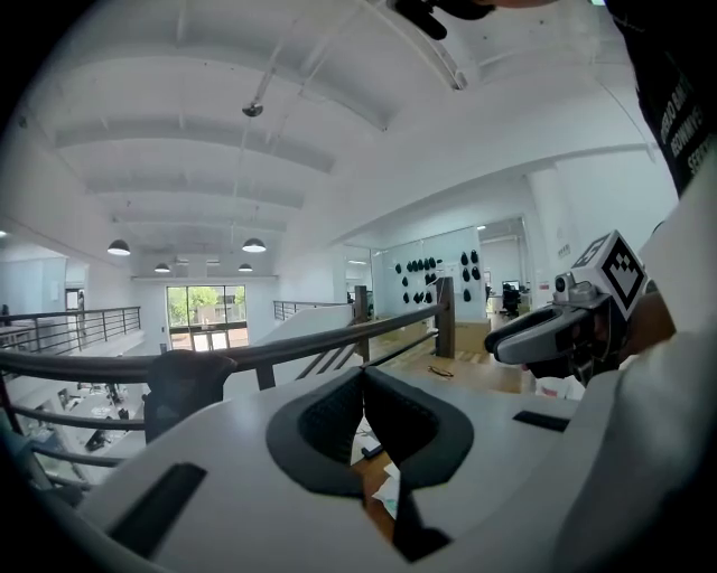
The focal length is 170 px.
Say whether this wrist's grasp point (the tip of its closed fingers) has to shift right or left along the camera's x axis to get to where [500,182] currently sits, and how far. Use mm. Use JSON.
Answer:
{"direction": "right", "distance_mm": 1432}

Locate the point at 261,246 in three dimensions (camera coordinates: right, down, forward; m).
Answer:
(-2.110, -0.823, 3.272)

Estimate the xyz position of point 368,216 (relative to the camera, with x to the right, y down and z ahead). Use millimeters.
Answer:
(110, -1004, 2363)

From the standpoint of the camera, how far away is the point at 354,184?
253.2 cm

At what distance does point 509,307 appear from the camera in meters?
4.434

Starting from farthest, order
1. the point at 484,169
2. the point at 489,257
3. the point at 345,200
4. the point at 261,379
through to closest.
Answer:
1. the point at 489,257
2. the point at 345,200
3. the point at 484,169
4. the point at 261,379

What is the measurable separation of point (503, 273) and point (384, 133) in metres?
5.817

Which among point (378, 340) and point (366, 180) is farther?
point (378, 340)

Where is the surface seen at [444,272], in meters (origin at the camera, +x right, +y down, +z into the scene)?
(1.788, -0.271, 3.394)

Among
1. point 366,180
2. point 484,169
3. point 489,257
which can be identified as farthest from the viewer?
point 489,257

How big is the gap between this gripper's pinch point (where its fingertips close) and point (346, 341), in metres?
0.676

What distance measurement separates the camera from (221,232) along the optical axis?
4251mm

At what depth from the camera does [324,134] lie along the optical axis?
219.8cm

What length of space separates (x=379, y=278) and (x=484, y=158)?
3.535 metres

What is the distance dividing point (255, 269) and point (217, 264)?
1271 mm

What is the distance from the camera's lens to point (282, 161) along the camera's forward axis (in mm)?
2613

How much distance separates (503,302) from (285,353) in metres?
6.357

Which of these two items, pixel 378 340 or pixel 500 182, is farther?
pixel 378 340

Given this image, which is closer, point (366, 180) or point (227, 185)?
point (366, 180)

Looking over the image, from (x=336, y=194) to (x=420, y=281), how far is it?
8.590ft

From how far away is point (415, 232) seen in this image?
3.621 metres

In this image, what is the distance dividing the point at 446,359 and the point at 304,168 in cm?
383.0

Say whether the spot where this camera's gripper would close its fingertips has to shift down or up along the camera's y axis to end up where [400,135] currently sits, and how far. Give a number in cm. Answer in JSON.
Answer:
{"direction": "up", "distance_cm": 207.2}

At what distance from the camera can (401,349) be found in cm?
104.1

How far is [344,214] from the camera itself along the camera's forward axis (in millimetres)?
2772

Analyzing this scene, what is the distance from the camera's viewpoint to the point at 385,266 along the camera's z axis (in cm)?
459.8

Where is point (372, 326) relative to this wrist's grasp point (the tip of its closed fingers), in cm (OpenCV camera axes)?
(5.5, 16.1, 75.3)
